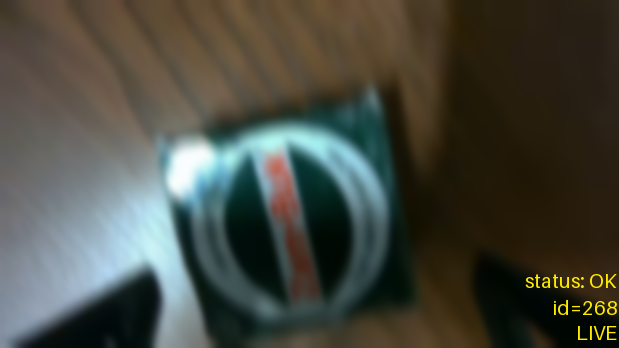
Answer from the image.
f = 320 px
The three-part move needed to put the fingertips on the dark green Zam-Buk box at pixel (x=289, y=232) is 0.004 m left, 0.020 m up and 0.000 m back.
